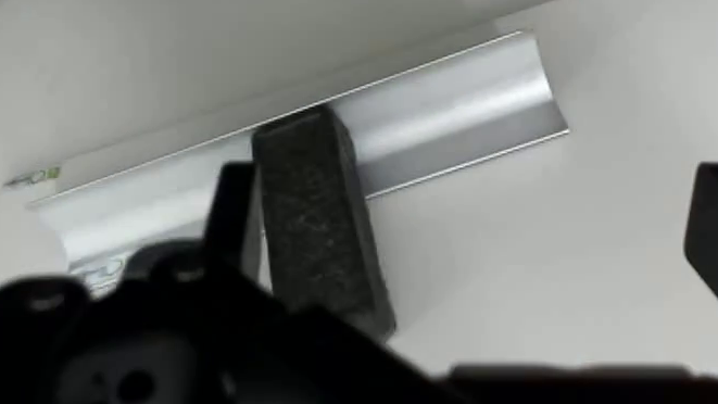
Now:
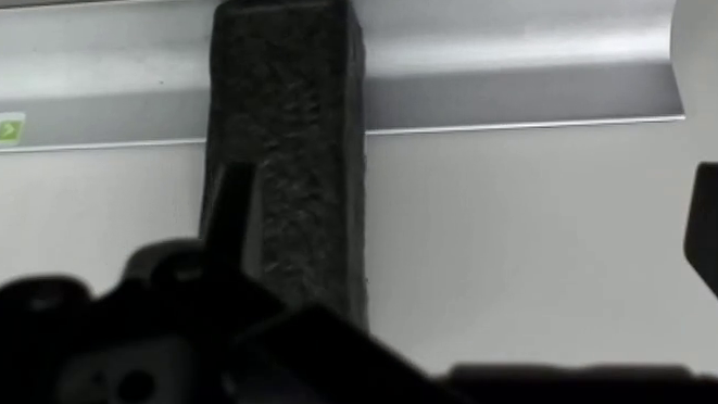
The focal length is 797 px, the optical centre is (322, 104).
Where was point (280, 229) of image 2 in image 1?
[318, 252]
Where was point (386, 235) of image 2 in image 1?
[394, 255]
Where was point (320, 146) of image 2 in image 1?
[332, 197]
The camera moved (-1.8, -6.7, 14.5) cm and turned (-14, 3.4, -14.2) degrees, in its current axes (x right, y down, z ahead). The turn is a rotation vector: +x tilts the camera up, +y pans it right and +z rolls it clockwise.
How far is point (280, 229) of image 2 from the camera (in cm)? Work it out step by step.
Same point in image 1: (318, 252)
Lens distortion: small
Without the rotation = (318, 252) rotated by (14, -3.4, 14.2) degrees = (259, 46)
Disparity in y = 46 - 229 = -183 px
Pixels from centre = 46 - 104 = -58 px
Depth = (focal length · move down - pixels from centre · move ahead) / disparity = (797 · (-6.7) - (-58) · 14.5) / (-183) = (-5339.9 - (-841)) / (-183) = -4498.9 / (-183) = 24.6 cm
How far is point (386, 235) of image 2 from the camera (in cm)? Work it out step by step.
Same point in image 1: (394, 255)
Lens distortion: small
Without the rotation = (394, 255) rotated by (14, -3.4, 14.2) degrees = (331, 67)
Disparity in y = 67 - 235 = -168 px
Pixels from centre = 67 - 104 = -37 px
Depth = (focal length · move down - pixels from centre · move ahead) / disparity = (797 · (-6.7) - (-37) · 14.5) / (-168) = (-5339.9 - (-536.5)) / (-168) = -4803.4 / (-168) = 28.6 cm
